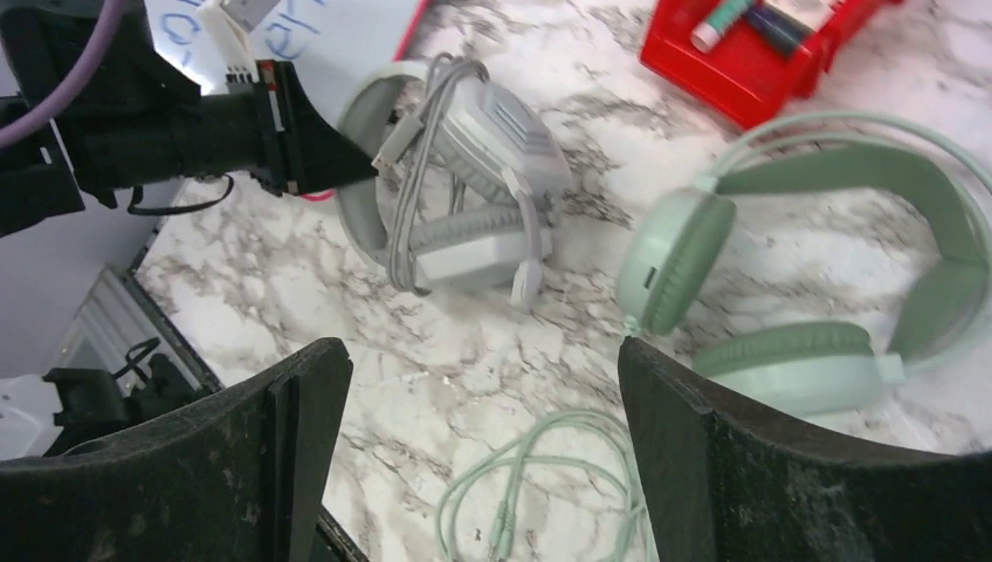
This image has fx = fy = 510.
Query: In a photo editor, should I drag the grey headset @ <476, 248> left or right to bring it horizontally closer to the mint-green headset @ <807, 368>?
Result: Right.
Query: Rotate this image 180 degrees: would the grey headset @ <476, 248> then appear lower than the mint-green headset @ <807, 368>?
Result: Yes.
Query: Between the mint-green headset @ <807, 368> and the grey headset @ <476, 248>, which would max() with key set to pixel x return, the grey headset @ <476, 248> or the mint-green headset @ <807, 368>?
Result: The mint-green headset.
